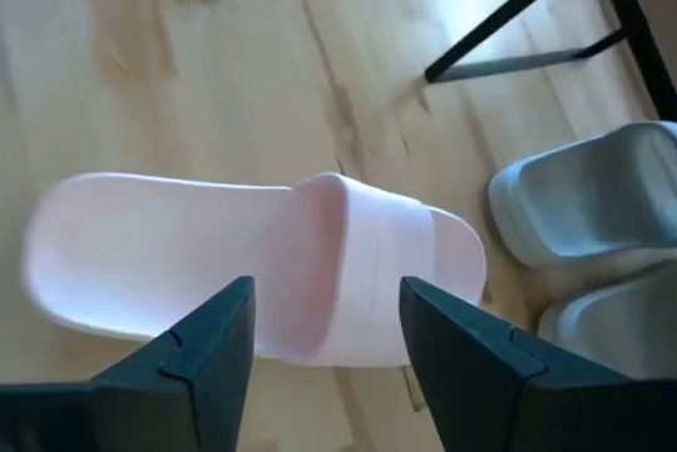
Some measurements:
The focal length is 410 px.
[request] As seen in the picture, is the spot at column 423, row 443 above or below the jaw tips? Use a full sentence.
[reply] The spot at column 423, row 443 appears below the jaw tips in the picture.
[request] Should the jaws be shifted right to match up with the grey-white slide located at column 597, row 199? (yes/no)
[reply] Yes.
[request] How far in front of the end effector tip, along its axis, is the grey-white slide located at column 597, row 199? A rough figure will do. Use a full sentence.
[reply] Only counting the approach direction, the grey-white slide located at column 597, row 199 is forward of the fingertip plane by 21 centimeters.
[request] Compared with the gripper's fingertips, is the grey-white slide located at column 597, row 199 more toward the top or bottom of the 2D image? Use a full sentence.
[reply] The grey-white slide located at column 597, row 199 is nearer the top of the 2D image than the gripper's fingertips.
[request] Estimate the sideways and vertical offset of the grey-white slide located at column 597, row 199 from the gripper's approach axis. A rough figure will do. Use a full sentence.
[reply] The alignment correction needed for the grey-white slide located at column 597, row 199 in the end effector's frame is 22 centimeters right and 4 centimeters down.
